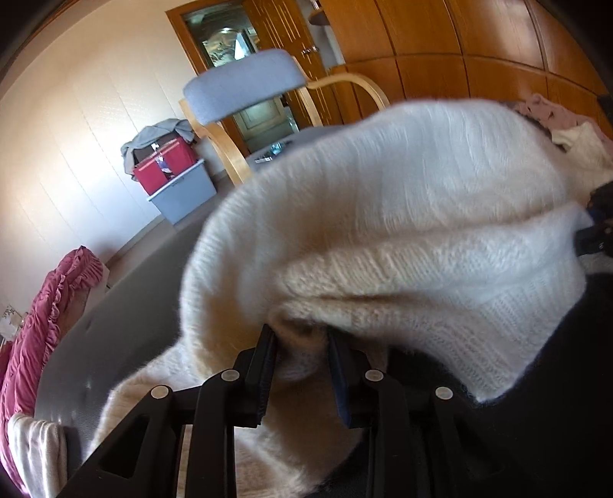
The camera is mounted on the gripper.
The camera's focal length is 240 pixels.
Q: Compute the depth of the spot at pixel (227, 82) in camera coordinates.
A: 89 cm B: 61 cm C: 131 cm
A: B
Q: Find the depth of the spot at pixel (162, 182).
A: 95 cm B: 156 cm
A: B
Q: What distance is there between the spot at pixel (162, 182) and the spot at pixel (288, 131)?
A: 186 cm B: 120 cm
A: A
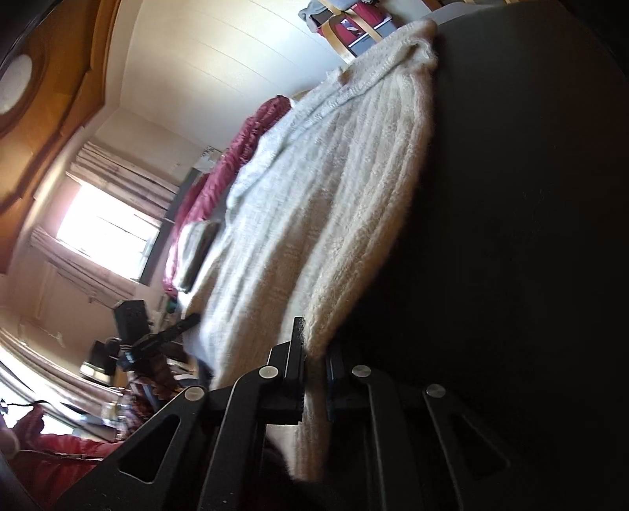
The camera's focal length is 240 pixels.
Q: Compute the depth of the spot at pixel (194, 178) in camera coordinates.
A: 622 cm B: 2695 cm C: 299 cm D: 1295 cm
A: C
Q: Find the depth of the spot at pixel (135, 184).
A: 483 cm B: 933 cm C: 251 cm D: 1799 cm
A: C
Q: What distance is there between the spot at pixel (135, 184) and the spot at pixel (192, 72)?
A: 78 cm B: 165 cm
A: B
